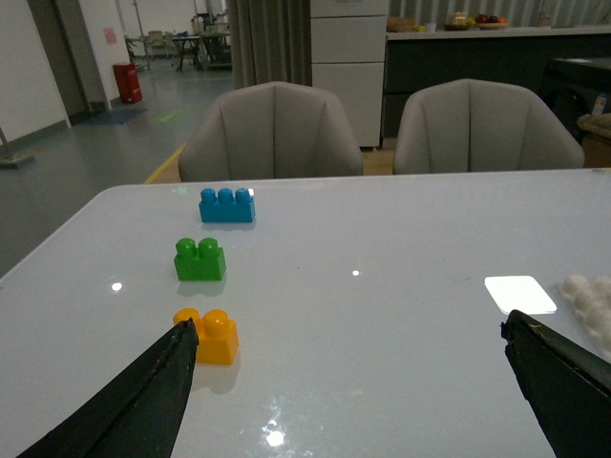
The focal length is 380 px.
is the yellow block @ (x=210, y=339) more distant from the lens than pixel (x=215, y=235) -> No
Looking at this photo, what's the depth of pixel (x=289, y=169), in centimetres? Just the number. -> 106
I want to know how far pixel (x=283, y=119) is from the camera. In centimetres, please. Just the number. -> 104
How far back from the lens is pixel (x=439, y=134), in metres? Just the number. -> 1.02
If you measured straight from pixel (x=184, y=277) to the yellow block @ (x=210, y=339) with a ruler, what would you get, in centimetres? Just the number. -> 17
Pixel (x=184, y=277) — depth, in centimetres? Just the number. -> 55
